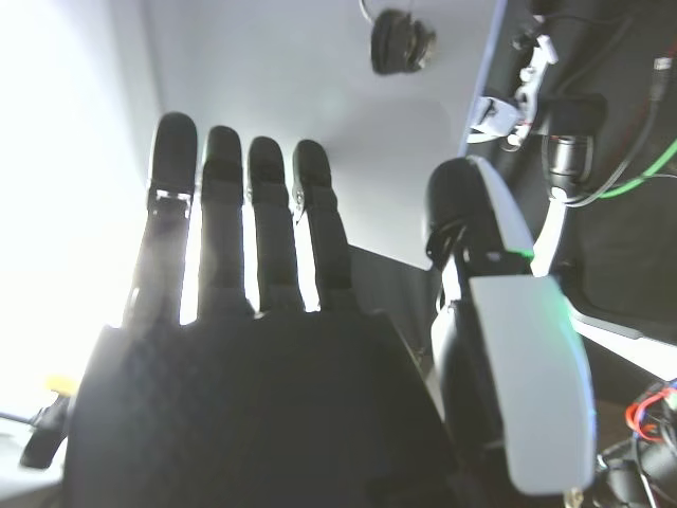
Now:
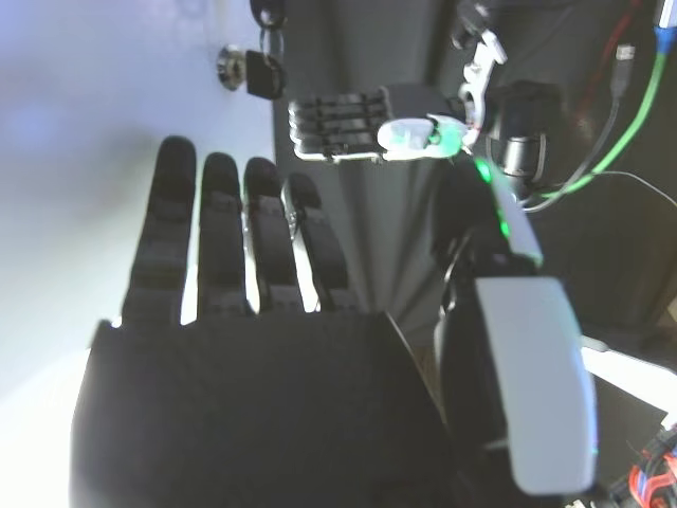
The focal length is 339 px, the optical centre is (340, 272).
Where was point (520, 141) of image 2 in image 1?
[569, 142]
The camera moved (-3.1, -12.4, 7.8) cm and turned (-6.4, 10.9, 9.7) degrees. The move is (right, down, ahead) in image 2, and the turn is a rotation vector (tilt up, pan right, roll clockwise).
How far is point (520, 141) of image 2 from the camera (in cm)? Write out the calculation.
Same point in image 1: (569, 142)
Lens distortion: too large to triangulate
Estimated depth: about 40.7 cm
